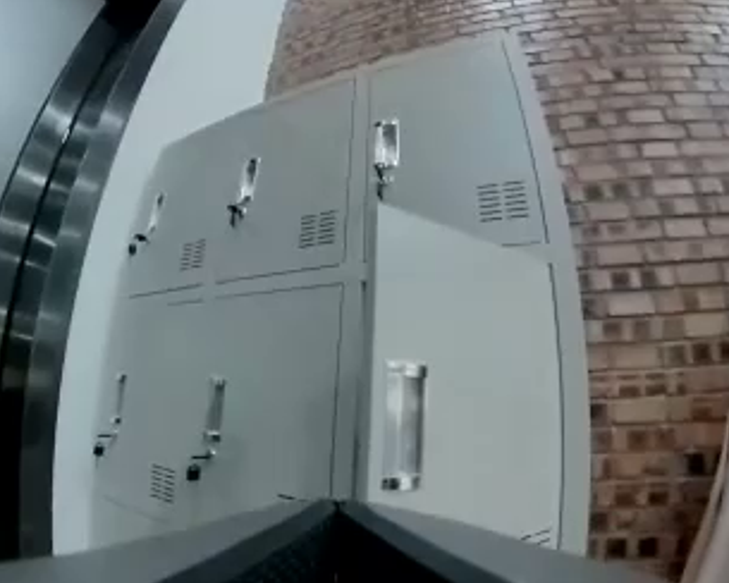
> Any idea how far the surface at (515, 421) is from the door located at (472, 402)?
Straight line: 0.070 metres.
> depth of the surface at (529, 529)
It's 0.337 metres away.
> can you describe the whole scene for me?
a bank of pale grey metal lockers stands in front of a wall, with brown and reddish bricks showing on the right. the doors have shiny handles, and a lower one on the right is hanging open. there's a dark, shiny frame on the left and the dark tip of the gripper at the bottom.
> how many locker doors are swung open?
just one
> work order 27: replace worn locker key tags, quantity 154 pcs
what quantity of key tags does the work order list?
154 pcs
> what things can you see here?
grey lockers, handles, keys, bricks, dark shiny frame
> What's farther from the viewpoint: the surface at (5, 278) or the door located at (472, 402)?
the surface at (5, 278)
